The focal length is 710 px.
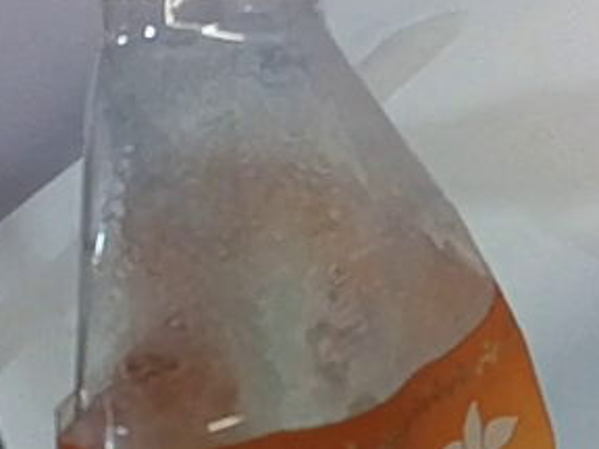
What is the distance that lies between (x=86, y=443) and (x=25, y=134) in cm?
72.8

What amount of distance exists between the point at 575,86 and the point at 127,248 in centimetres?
53.4

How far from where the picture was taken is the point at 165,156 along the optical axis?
0.065 meters

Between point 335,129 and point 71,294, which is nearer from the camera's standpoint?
point 335,129

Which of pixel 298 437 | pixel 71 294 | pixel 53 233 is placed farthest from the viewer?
pixel 53 233

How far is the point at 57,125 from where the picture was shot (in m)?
0.735

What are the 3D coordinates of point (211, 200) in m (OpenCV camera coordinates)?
(-0.008, -0.002, 0.063)

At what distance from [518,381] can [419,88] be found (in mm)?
539

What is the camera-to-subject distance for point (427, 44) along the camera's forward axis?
0.625 m

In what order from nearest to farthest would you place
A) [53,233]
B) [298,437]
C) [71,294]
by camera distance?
[298,437] → [71,294] → [53,233]

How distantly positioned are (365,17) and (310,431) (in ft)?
2.222

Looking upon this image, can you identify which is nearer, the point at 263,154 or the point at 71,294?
the point at 263,154

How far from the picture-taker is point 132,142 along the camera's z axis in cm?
6.6

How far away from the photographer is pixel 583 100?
1.692 feet

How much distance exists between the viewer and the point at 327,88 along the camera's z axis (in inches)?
2.80

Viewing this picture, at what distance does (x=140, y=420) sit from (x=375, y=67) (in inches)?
23.55

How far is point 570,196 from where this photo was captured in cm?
45.7

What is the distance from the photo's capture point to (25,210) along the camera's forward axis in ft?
2.206

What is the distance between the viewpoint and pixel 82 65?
0.717 m

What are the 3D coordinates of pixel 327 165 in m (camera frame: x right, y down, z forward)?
(0.003, -0.006, 0.066)

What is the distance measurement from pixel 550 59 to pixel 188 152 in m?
0.558

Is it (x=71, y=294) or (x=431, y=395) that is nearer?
(x=431, y=395)

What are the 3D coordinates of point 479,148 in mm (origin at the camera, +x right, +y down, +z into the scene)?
(132, -58, 515)
